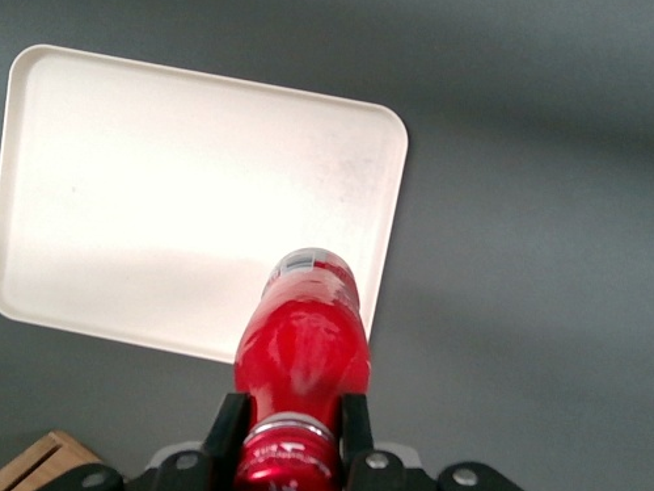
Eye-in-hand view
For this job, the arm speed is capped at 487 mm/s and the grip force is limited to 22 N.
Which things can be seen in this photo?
Red bottle, white tray, black gripper, wooden object, grey surface.
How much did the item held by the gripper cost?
Can't tell from the photo.
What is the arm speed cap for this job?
487 mm/s
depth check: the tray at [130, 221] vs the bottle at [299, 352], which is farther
The tray.
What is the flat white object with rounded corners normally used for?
It is normally used for carrying or holding items.
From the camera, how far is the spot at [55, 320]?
50.2 centimeters.
